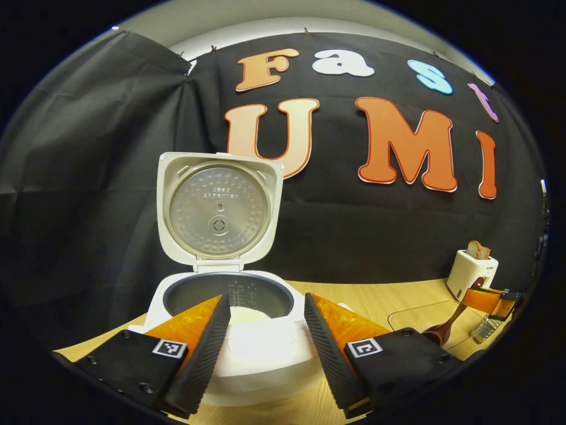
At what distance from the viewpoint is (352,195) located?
53.6 centimetres

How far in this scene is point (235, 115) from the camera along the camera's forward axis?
610mm

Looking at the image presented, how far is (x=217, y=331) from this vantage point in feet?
0.30

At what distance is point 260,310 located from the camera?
356 millimetres

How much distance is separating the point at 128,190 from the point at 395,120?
0.93m

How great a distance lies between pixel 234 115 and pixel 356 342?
76.0cm

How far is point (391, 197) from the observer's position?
1.658ft

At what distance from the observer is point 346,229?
56.6cm

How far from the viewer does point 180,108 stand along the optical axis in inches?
27.42

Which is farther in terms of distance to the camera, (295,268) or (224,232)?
(295,268)

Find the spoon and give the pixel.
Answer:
(446, 329)

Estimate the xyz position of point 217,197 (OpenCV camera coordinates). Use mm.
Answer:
(-126, -33, 346)

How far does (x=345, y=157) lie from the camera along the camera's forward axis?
521mm

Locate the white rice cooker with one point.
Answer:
[242, 354]

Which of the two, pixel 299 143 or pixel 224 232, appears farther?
pixel 299 143

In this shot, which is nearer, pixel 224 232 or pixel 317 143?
pixel 224 232

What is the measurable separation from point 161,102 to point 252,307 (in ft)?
3.20

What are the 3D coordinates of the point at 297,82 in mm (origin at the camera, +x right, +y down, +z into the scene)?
(66, -534, 536)

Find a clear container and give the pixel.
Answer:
[419, 312]

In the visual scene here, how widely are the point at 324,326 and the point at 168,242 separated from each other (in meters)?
0.33
